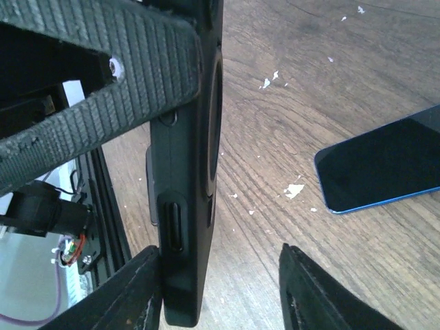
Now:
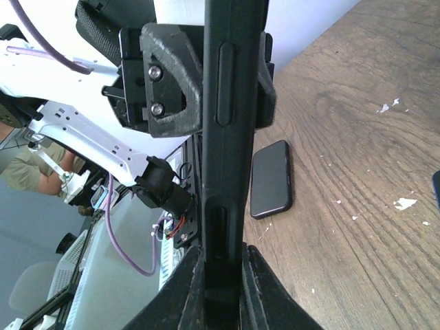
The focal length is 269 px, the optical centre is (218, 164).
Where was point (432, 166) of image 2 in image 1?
[313, 145]
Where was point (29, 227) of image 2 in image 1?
out of view
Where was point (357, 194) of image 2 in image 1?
[251, 185]
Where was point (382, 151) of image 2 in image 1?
[269, 133]
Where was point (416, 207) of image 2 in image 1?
[304, 193]
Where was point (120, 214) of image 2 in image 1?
[15, 240]
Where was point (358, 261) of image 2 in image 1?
[259, 260]
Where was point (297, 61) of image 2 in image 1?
hidden
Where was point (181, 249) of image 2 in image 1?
[88, 273]
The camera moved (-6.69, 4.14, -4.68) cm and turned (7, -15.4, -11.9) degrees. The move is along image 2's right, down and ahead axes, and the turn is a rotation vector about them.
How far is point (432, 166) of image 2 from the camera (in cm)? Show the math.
In image 1: (313, 145)
Lens distortion: small
Corrected for the turn = (313, 145) rotated by (-7, 15.4, 11.9) degrees = (404, 209)
Disparity in y = 209 - 166 = 43 px
Pixels from centre = 209 - 164 = 45 px
Depth = (focal length · move down - pixels from centre · move ahead) / disparity = (269 · 4.14 - 45 · (-4.68)) / 43 = (1113.66 - (-210.6)) / 43 = 1324.26 / 43 = 30.8 cm
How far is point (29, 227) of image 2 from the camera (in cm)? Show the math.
In image 1: out of view, so can't triangulate
Depth by eye ≈ 300.3 cm
